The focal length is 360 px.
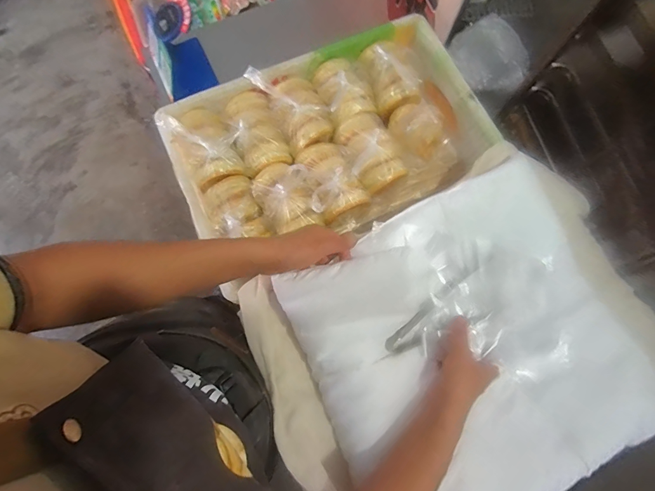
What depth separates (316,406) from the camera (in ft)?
1.84

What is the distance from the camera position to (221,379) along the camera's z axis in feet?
1.42

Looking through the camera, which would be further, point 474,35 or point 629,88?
point 474,35

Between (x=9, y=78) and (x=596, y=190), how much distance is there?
2649 mm

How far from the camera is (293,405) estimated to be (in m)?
0.55

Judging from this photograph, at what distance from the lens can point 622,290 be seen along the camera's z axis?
0.63 metres

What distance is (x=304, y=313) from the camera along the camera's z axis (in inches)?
20.16

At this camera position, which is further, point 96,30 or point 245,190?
point 96,30

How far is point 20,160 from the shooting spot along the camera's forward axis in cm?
173.5

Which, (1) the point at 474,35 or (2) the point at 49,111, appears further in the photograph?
(2) the point at 49,111

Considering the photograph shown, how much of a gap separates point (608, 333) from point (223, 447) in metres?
0.61

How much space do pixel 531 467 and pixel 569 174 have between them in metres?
0.98

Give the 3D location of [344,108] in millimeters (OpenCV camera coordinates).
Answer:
(35, -282, 742)

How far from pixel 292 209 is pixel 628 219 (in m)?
1.06

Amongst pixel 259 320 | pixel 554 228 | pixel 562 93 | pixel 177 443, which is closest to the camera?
pixel 177 443

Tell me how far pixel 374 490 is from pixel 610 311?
0.50 meters

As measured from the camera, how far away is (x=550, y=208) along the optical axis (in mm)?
655

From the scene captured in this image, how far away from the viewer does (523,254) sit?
61.7cm

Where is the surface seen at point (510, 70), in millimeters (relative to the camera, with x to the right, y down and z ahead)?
(778, -743, 1535)

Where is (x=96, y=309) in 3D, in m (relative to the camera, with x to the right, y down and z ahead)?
(-0.262, 0.072, 0.409)

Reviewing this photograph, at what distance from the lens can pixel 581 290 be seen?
618 millimetres

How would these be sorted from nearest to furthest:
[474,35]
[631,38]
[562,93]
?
[631,38] → [562,93] → [474,35]

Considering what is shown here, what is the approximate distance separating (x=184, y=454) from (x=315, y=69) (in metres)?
0.73
